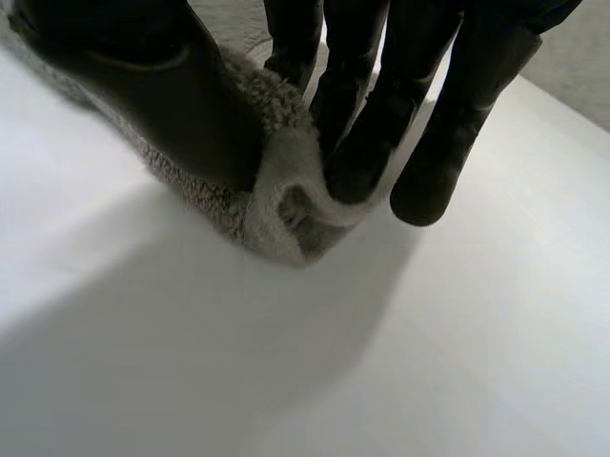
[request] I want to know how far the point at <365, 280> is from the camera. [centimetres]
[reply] 13.8
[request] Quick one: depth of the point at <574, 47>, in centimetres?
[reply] 48.8
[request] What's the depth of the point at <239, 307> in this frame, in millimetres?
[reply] 110
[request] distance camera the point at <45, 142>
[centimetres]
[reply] 12.1
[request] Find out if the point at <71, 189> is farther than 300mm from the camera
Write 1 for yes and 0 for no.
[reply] 0
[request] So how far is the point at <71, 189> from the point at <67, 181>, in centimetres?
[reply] 0.4
